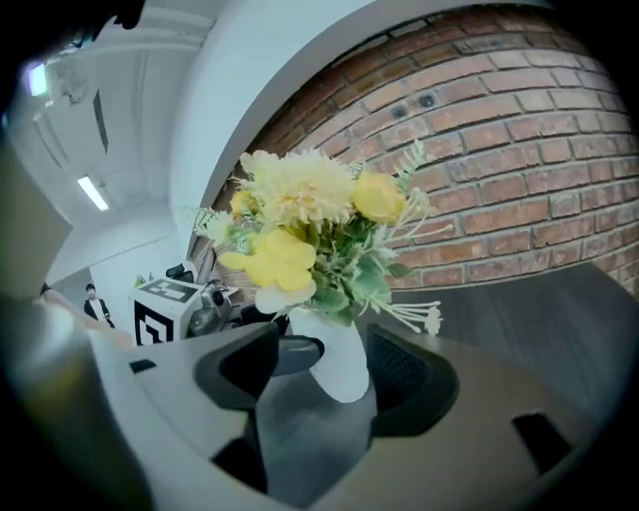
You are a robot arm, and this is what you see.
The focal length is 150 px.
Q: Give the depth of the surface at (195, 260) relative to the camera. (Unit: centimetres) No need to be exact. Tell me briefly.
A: It's about 255 cm away.
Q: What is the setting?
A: indoor room with a brick wall
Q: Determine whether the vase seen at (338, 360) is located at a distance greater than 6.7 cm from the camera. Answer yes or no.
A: Yes
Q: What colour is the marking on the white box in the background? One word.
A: black
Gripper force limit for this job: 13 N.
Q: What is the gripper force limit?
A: 13 N
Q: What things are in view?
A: flowers, vase, gripper, wall, person, ceiling lights
